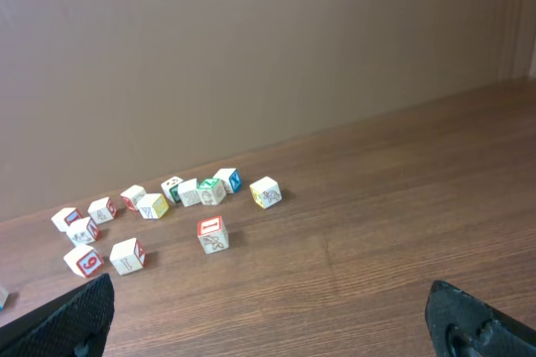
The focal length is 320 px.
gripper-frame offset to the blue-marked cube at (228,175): 7 centimetres left, then 13 centimetres down, then 39 centimetres forward
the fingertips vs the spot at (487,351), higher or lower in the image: higher
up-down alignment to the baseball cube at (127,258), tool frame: 18 centimetres down
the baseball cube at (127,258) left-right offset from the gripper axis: 18 centimetres left
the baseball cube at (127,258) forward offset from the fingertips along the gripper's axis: 24 centimetres
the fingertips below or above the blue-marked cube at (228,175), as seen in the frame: below
